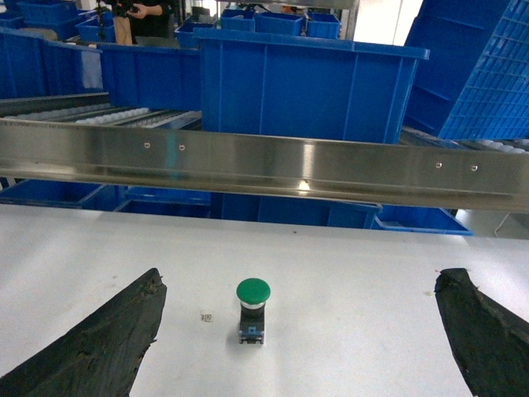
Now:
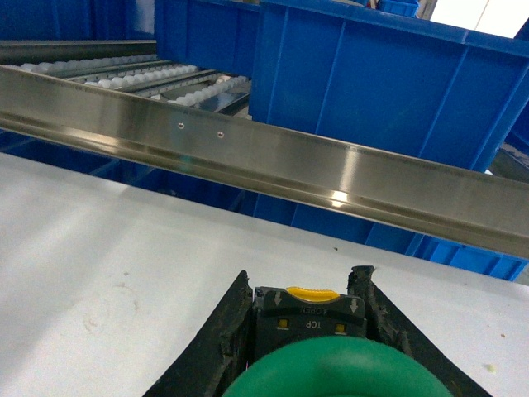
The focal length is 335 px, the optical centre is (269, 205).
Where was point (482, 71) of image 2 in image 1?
[372, 70]
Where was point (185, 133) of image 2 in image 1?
[149, 151]
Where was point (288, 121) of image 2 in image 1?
[235, 129]
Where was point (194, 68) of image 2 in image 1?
[147, 109]
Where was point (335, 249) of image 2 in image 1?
[295, 232]
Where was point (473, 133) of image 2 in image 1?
[377, 117]
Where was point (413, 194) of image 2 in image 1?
[344, 171]
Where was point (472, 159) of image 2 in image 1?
[382, 137]
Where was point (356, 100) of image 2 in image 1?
[286, 104]
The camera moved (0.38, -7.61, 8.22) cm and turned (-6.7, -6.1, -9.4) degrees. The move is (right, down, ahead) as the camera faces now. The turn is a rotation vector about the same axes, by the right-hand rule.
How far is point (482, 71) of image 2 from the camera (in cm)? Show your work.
Same point in image 1: (372, 70)
Lens distortion: small
With the camera's turn undone = (372, 70) rotated by (6.7, 6.1, 9.4) degrees = (446, 39)
Disparity in x = 446 - 482 = -36 px
Pixels from centre = 446 - 269 = 177 px
Depth = (focal length * move right - pixels from centre * move ahead) / disparity = (335 * 0.38 - 177 * 8.22) / (-36) = (127.3 - 1454.94) / (-36) = -1327.64 / (-36) = 36.9 cm
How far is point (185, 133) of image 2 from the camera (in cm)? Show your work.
Same point in image 1: (149, 151)
Lens distortion: small
With the camera's turn undone = (149, 151) rotated by (6.7, 6.1, 9.4) degrees = (198, 96)
Disparity in y = 96 - 133 = -37 px
Pixels from centre = 96 - 205 = -109 px
Depth = (focal length * move down - pixels from centre * move ahead) / disparity = (335 * (-7.61) - (-109) * 8.22) / (-37) = (-2549.35 - (-895.98)) / (-37) = -1653.37 / (-37) = 44.7 cm
